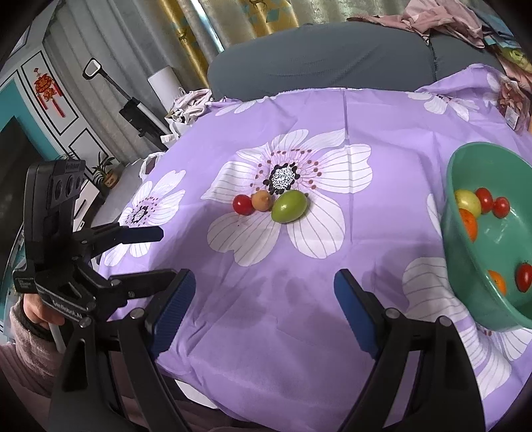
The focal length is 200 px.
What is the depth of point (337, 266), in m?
0.184
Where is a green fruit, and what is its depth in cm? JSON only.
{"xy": [291, 204], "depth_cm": 22.7}
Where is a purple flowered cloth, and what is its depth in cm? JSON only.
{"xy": [265, 341], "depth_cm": 15.5}
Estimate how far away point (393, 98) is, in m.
0.344
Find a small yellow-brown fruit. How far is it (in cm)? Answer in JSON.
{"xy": [261, 200], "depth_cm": 25.7}
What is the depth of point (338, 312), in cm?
15.5
